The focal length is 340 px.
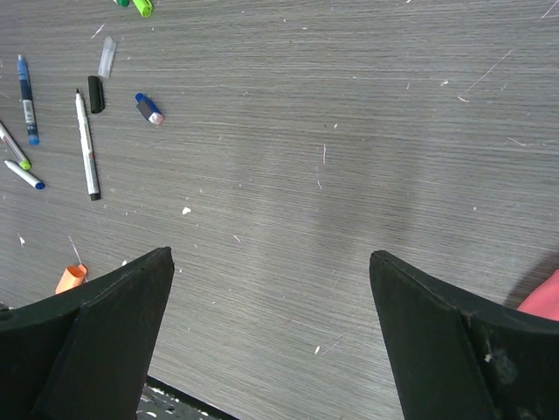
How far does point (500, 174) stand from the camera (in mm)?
243

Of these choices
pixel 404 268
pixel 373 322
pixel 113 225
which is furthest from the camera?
pixel 113 225

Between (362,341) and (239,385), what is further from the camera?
(239,385)

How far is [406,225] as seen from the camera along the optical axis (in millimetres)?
269

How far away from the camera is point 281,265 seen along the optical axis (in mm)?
312

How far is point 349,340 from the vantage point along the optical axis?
290 mm

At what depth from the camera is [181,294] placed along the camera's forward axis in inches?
14.12

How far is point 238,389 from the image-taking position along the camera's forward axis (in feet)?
1.099

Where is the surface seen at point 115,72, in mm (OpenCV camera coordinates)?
(-180, -160, 384)

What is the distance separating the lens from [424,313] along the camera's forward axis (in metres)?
0.094

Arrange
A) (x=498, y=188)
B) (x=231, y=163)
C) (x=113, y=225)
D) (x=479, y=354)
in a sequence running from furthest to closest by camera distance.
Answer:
(x=113, y=225), (x=231, y=163), (x=498, y=188), (x=479, y=354)

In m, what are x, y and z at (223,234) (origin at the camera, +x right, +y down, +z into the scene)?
(-0.050, 0.020, 0.336)

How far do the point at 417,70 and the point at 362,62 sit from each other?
1.69 inches

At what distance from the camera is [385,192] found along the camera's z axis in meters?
0.274

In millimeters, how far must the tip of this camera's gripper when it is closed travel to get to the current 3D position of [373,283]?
45

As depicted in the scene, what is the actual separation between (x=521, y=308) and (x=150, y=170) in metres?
0.348

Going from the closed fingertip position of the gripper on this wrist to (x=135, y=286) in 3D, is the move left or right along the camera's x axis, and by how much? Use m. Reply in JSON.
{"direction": "left", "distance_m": 0.043}

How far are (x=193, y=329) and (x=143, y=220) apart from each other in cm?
12.9

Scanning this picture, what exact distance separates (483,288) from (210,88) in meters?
0.293

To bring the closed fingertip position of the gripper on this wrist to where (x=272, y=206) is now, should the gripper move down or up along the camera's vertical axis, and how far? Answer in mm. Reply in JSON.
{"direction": "up", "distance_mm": 24}

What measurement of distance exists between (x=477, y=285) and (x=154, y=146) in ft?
1.071

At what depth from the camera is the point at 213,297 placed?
0.343 meters

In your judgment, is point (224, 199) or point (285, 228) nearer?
point (285, 228)

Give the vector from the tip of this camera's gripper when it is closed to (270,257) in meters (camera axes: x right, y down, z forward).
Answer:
(-0.002, 0.022, 0.167)

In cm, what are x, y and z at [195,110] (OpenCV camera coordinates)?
(-8.0, -10.3, 34.4)

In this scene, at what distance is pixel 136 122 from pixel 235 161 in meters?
0.133

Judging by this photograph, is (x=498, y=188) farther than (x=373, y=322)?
No
